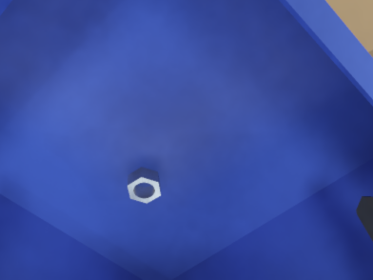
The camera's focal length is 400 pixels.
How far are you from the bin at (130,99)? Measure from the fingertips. Distance is 3.3 centimetres.
